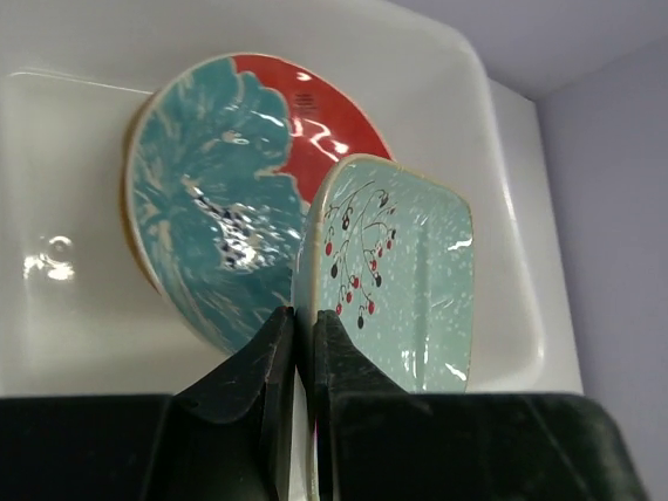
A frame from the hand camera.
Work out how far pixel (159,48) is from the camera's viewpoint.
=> About 31.5cm.
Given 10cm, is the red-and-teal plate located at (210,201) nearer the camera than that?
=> No.
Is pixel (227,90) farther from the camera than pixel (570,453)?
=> Yes.
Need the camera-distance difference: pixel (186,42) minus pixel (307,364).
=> Just about 19.2cm.
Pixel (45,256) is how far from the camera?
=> 27.0cm.
